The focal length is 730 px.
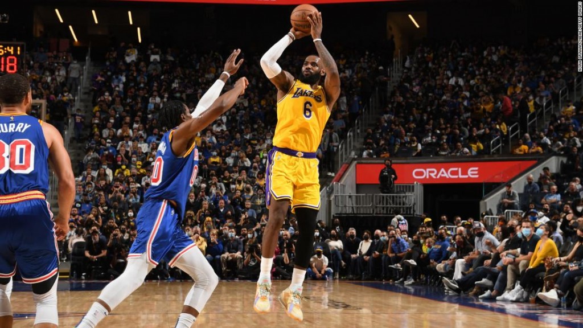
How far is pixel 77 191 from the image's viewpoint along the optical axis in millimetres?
20781

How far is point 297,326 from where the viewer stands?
8.12 metres

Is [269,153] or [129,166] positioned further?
[129,166]

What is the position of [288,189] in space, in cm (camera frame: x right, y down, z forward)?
(-2, 25, 693)

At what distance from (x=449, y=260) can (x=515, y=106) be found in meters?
9.93

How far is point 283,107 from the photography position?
23.4ft

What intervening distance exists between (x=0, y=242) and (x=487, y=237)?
11.3m

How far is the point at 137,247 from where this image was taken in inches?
223

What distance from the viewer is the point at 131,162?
22.0m

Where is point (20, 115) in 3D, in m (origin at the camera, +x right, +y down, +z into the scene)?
(-1.85, -0.33, 4.97)

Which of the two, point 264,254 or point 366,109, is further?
point 366,109

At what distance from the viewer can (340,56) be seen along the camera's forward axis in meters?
30.3

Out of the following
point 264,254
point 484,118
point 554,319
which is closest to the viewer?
point 264,254

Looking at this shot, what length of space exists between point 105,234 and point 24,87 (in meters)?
13.4

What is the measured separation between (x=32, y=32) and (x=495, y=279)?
25389 millimetres

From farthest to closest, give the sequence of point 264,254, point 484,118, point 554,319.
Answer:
point 484,118 > point 554,319 > point 264,254

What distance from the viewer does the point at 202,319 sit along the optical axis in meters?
8.91

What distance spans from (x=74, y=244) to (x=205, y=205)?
3.46m

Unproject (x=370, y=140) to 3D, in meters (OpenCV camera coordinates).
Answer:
(2.63, -0.78, 24.11)

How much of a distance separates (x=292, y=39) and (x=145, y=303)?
223 inches

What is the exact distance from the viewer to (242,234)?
18.3m

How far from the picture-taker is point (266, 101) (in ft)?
88.5

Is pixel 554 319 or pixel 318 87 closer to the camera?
pixel 318 87
